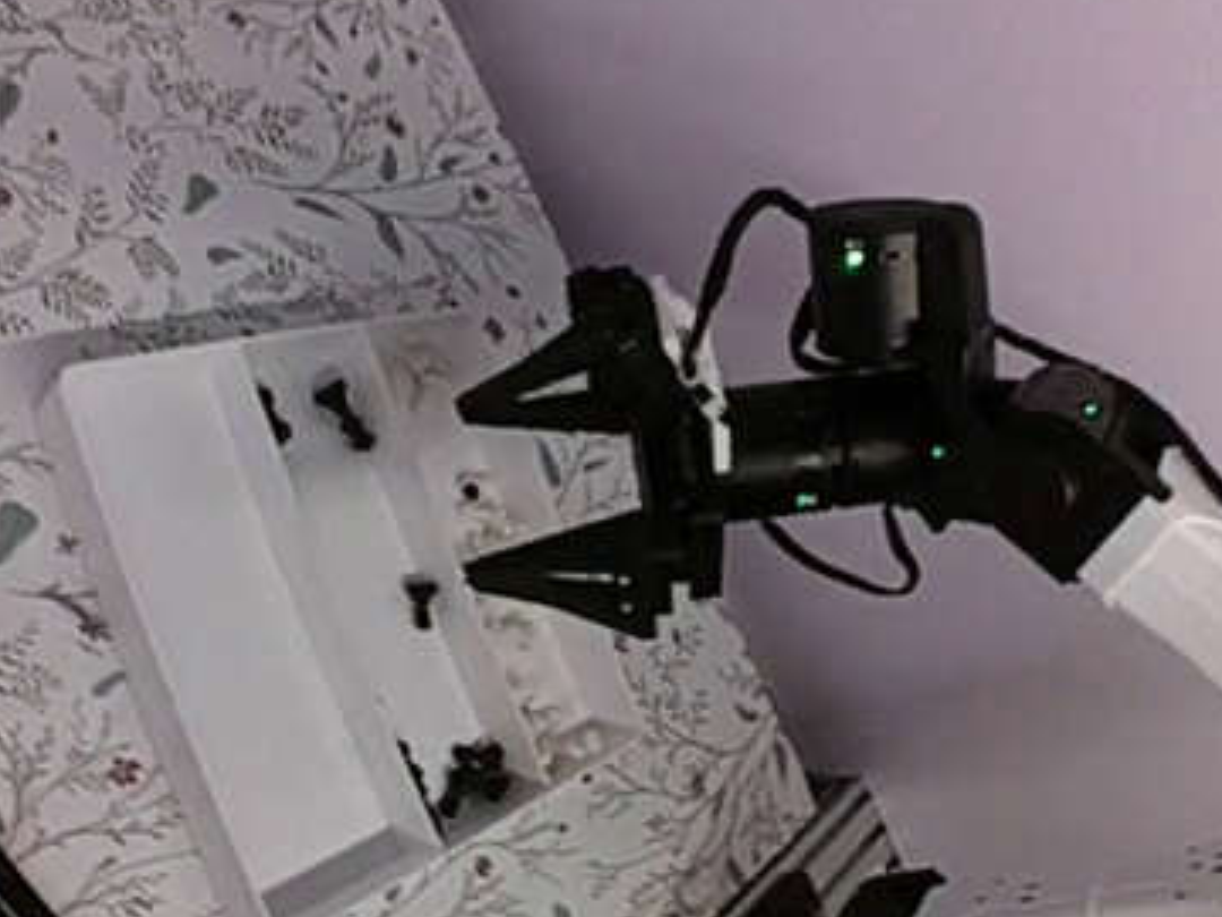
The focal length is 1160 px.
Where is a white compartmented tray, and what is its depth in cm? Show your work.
Pixel: (252, 562)
Edge pixels: (246, 339), (441, 846)
Span in pixels = √((441 - 246)² + (846 - 339)²) = 543 px
True span ≈ 27.0 cm
Distance from the camera = focal length × true span / span in pixels = 1160 × 27.0 / 543 = 57.7 cm
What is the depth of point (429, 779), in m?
0.568
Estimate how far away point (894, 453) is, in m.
0.456
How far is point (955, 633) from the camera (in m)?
0.765
